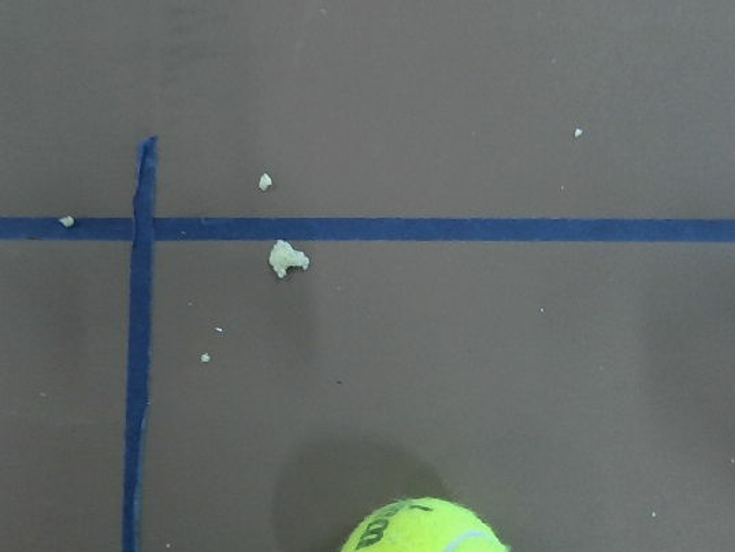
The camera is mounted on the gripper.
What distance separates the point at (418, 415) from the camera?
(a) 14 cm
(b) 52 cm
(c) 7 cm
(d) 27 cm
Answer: (d) 27 cm
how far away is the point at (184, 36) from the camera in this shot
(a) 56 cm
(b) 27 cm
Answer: (b) 27 cm
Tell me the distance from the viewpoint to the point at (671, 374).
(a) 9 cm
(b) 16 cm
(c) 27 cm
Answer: (c) 27 cm
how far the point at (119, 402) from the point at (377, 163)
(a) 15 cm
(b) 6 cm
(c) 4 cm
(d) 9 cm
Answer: (a) 15 cm
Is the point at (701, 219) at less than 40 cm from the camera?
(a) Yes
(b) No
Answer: (a) Yes
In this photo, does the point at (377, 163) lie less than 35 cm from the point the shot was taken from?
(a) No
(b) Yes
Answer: (b) Yes
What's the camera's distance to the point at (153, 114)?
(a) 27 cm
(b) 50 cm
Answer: (a) 27 cm
